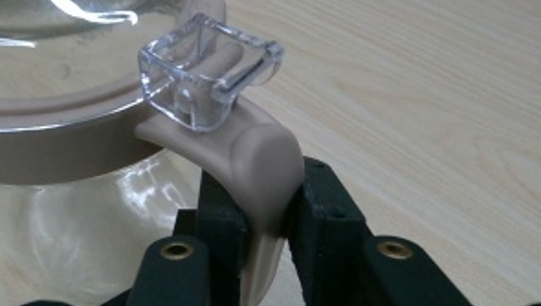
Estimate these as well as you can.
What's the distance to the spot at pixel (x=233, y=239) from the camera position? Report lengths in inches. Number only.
2.9
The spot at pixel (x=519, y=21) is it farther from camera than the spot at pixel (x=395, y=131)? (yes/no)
yes
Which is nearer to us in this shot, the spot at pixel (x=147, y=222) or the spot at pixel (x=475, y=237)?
spot at pixel (x=147, y=222)
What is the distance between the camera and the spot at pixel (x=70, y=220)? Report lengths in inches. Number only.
5.7
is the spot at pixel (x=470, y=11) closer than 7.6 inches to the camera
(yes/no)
no
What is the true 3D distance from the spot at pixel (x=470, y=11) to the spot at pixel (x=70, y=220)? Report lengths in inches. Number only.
11.6
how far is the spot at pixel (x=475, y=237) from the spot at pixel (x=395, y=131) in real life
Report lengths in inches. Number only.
2.5
